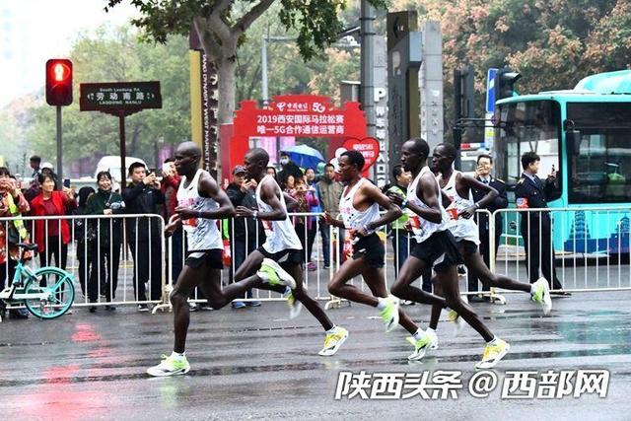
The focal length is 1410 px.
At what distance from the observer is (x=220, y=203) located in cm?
1094

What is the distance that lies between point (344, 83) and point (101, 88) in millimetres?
13839

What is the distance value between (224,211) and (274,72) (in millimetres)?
57768

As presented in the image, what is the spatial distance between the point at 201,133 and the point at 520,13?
2547 cm

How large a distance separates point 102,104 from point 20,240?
15.9ft

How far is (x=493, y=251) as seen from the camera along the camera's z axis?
17.1m

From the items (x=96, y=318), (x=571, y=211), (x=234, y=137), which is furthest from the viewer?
(x=234, y=137)

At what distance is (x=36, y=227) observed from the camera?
655 inches

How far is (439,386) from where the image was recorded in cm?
988

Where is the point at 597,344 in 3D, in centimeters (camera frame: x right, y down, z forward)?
(245, 116, 1227)

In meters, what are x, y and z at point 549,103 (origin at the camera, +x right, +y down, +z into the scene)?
(3.92, -1.80, 23.67)

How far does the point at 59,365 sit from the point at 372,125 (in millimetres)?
14832

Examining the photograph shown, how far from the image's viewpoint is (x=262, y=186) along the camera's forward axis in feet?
39.6

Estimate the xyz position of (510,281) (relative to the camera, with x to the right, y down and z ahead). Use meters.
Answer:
(1.71, 0.62, 12.40)

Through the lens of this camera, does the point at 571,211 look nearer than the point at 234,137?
Yes

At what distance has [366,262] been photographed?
11867 millimetres

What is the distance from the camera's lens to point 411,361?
11258 mm

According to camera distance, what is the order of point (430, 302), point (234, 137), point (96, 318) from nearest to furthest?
1. point (430, 302)
2. point (96, 318)
3. point (234, 137)

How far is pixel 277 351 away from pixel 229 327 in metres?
2.34

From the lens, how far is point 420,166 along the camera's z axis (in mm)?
11344

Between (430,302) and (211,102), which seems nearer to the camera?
(430,302)

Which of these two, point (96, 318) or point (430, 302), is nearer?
point (430, 302)

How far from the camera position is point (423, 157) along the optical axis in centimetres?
1133
